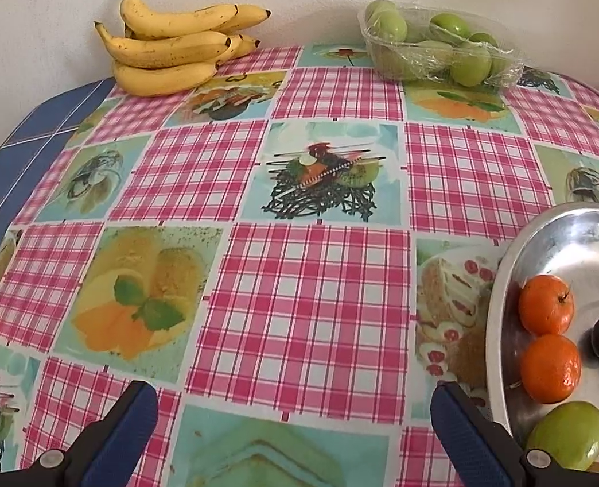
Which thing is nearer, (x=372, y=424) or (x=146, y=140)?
(x=372, y=424)

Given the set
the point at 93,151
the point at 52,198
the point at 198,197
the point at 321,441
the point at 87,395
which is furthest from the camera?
the point at 93,151

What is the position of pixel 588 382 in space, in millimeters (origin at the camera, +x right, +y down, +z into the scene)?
(176, 76, 146)

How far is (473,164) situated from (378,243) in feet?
0.39

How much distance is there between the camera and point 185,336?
20.2cm

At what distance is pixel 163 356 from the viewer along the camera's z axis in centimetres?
19.6

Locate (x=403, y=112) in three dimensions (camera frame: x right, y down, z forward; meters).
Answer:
(0.096, -0.124, 0.305)

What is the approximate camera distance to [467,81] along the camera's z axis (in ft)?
1.06

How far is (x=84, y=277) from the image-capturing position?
0.24 m

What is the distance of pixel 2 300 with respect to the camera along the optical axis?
24.6cm

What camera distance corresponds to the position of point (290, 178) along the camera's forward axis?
0.891 ft

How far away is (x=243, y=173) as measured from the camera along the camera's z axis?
0.924 feet

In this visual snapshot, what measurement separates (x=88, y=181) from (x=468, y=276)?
359mm

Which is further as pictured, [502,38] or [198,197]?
[502,38]

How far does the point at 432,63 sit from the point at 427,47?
0.02m

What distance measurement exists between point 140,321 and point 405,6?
17.09 inches

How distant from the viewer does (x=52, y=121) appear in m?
0.46

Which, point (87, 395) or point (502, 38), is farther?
point (502, 38)

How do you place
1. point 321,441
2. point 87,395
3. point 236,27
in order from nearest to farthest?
point 321,441 < point 87,395 < point 236,27

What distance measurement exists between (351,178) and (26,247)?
32.1 cm

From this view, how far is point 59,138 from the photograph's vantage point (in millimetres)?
410

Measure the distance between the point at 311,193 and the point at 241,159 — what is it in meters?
0.08

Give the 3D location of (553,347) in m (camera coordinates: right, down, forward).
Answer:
(0.129, 0.048, 0.138)
